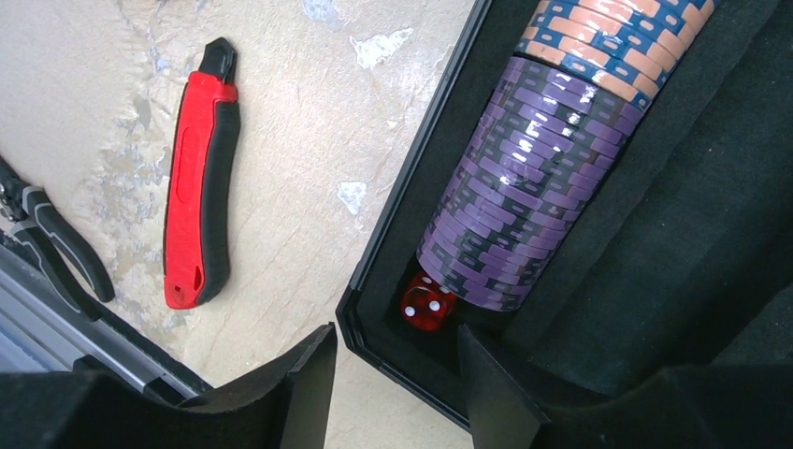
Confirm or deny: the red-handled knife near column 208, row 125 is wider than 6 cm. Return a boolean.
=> False
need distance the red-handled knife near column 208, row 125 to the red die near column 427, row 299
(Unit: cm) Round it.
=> 15 cm
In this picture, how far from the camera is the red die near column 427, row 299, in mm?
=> 154 mm
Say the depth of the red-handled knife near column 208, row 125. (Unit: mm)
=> 214 mm
